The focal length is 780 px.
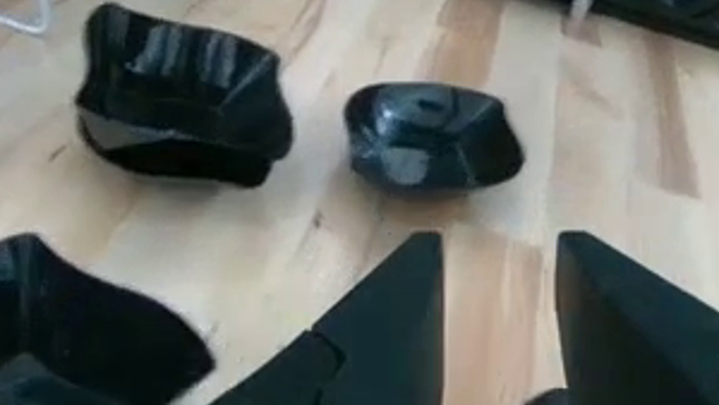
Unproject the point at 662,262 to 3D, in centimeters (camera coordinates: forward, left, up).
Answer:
(36.4, -14.6, -2.9)

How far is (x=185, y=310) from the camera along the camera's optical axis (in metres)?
0.295

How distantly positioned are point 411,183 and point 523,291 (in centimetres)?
6.8

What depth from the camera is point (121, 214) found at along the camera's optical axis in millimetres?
325

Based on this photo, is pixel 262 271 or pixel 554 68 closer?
pixel 262 271

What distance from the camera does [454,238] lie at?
1.148ft

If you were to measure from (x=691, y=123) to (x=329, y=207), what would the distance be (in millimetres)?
257

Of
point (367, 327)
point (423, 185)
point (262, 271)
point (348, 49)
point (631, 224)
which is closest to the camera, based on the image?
point (367, 327)

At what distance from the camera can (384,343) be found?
7.4cm

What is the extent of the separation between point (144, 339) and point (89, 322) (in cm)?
1.9

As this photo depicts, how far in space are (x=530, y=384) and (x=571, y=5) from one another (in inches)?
13.88

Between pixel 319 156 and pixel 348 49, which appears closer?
pixel 319 156

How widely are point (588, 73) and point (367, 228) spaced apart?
9.10 inches

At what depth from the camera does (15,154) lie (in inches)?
13.38

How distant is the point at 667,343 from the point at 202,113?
12.16 inches

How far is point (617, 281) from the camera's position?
0.086m

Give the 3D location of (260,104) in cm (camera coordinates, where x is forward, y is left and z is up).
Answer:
(35.6, 4.4, 4.5)

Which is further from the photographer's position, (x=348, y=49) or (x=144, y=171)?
(x=348, y=49)

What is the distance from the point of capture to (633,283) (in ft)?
0.280

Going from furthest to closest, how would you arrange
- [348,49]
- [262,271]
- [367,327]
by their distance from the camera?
[348,49] → [262,271] → [367,327]

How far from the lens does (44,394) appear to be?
0.247 m

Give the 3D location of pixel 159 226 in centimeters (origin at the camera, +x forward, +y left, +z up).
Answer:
(32.5, 8.0, -0.9)

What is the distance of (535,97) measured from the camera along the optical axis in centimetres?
45.8
